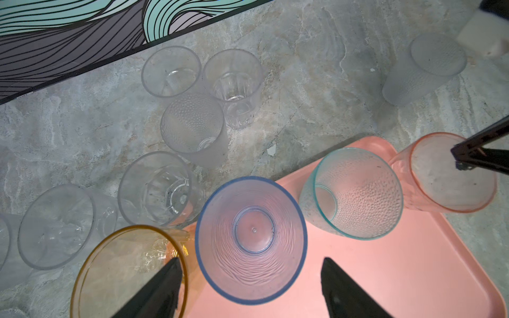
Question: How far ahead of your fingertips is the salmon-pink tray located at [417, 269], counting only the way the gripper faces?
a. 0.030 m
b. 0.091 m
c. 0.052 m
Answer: b. 0.091 m

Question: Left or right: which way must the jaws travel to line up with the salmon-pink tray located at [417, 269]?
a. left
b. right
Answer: b. right

